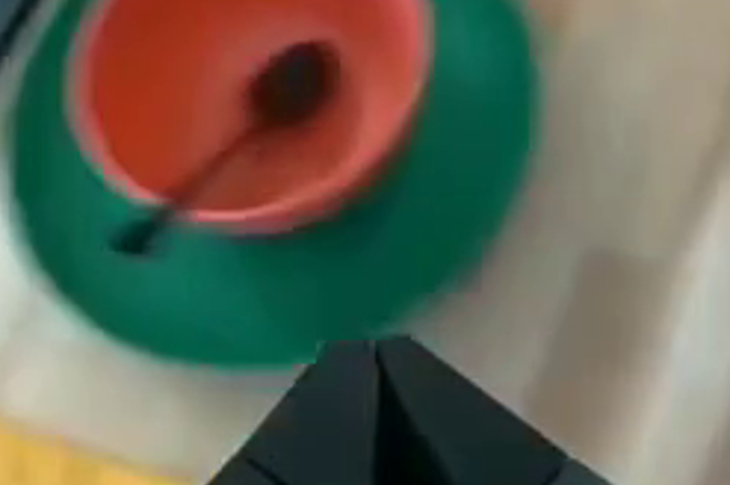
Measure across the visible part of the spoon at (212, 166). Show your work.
Real size ≈ 13.1 cm
Edges: (127, 252), (330, 49)
Size in the image = √((330 − 127)² + (252 − 49)²) = 287 px
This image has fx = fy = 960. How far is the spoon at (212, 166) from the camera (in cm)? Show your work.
Depth = focal length × real size / size in the image = 960 × 13.1 / 287 = 43.8 cm
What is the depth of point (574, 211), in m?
0.406
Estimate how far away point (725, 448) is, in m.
0.354
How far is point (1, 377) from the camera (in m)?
0.442
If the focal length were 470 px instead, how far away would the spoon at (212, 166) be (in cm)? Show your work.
Depth = focal length × real size / size in the image = 470 × 13.1 / 287 = 21.5 cm
